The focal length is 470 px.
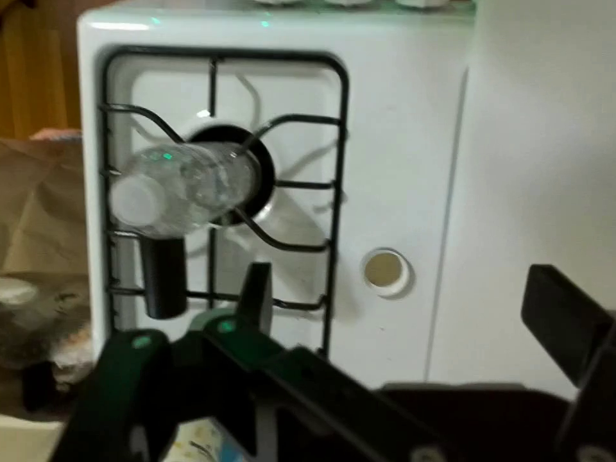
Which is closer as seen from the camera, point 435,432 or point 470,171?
point 435,432

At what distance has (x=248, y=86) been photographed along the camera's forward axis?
1.433 feet

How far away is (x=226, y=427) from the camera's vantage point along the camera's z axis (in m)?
0.11

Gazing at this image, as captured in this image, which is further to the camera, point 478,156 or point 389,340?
point 389,340

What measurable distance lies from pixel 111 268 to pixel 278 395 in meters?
0.44

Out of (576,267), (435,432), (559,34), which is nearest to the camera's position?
(435,432)

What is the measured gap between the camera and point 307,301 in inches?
19.28

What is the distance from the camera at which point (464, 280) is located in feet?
1.46

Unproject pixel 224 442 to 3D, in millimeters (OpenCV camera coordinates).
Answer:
(-74, 189, 419)

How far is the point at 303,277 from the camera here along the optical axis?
1.589 feet

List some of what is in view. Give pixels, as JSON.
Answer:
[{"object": "white ring-shaped lid", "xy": [387, 273]}]

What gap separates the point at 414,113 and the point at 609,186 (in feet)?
0.59

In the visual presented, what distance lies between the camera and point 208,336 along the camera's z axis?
0.11 meters

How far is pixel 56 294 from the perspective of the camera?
2.277 ft

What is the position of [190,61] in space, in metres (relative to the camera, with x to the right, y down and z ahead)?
(-0.109, -0.157, 0.437)

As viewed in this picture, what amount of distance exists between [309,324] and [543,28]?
34.7cm

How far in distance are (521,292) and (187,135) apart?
13.73 inches

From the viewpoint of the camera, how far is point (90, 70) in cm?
44.0
